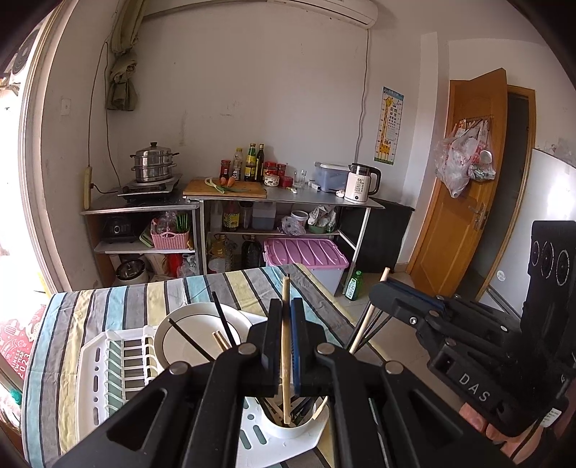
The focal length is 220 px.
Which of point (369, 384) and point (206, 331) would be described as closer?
point (369, 384)

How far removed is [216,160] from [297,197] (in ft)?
2.07

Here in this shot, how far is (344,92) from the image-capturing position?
1334 millimetres

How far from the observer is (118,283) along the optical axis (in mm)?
1148

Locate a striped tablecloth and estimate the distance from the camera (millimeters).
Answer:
(119, 306), 380 millimeters

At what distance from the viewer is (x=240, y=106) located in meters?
1.25

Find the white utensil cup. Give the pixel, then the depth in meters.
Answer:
(295, 430), 0.199 meters

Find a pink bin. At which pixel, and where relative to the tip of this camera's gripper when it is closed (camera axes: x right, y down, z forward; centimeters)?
(305, 252), offset (14.3, 0.1, 136.7)

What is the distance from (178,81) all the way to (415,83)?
198.6cm

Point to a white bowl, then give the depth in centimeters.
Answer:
[184,345], 28.6 centimeters

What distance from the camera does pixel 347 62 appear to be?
1.21m

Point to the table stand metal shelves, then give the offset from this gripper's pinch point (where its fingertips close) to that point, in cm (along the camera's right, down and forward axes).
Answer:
(284,201), offset (0.2, -28.0, 103.7)

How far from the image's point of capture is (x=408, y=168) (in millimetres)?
1749

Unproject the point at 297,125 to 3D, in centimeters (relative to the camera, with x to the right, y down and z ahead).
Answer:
(9.3, -86.2, 139.8)

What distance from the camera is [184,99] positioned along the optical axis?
3.667ft

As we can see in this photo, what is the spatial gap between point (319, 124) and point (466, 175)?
1095 millimetres

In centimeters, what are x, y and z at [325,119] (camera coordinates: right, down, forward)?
(30.3, -94.0, 141.5)

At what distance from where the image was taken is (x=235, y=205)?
1443mm

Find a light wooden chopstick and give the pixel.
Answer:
(285,345)

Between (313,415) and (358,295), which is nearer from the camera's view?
(313,415)

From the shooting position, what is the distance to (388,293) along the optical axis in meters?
0.13

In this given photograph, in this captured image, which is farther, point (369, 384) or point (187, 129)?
point (187, 129)

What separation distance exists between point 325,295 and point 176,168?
1.33 m
